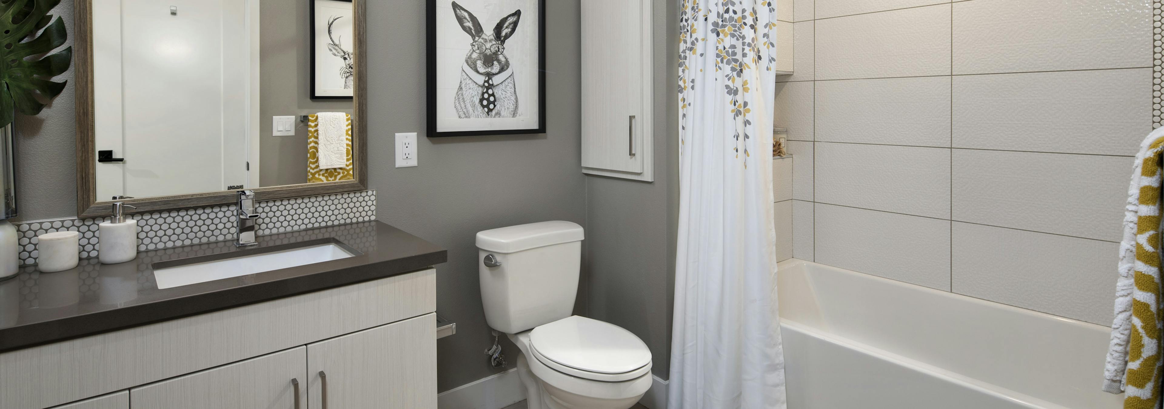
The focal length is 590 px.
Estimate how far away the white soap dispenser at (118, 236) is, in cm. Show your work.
Endpoints: (118, 201), (117, 263)
Real size ~ 15.4 cm
Size in pixels = sqrt((118 - 117)**2 + (263 - 201)**2) = 62 px
Depth = focal length * real size / size in pixels = 590 * 15.4 / 62 = 146.5 cm
